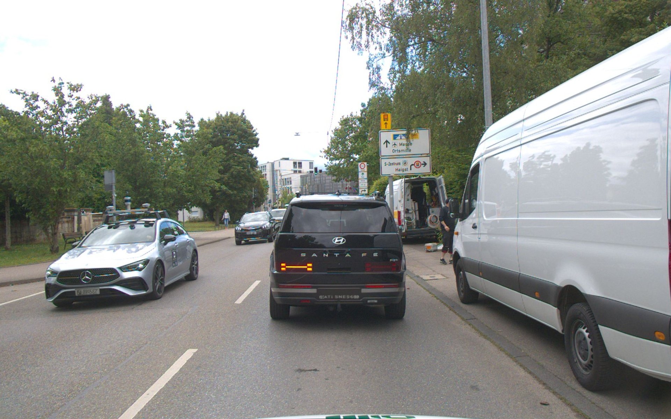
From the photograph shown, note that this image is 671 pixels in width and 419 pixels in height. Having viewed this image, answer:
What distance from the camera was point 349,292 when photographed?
278 inches

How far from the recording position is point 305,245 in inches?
279

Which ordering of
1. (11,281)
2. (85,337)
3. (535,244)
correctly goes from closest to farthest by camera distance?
(535,244), (85,337), (11,281)

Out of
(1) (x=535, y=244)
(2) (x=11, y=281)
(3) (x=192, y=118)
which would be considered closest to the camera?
(1) (x=535, y=244)

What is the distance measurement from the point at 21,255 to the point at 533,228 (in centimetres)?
2189

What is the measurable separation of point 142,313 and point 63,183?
47.1 ft

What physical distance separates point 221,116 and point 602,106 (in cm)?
5736

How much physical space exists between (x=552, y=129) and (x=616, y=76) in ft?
3.87

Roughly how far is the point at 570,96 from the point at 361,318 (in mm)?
4076

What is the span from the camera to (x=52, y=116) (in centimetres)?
2212

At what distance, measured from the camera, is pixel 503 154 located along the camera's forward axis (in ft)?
22.9

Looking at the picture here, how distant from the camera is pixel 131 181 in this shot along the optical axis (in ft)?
103

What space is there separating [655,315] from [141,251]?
28.4ft

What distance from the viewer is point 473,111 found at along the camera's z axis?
62.7 ft

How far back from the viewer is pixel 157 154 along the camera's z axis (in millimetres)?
34156

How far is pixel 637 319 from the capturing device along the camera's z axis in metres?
3.94

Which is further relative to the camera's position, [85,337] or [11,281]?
[11,281]

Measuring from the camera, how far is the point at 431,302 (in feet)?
31.0

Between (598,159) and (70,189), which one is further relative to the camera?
(70,189)

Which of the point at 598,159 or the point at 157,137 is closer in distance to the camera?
the point at 598,159

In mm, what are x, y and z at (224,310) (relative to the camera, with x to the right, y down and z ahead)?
(-1771, 1521, 8607)

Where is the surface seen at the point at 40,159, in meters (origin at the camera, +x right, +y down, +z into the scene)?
(-10.90, -1.63, 20.46)

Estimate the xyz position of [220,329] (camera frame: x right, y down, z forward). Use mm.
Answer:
(-1565, 1532, 7346)
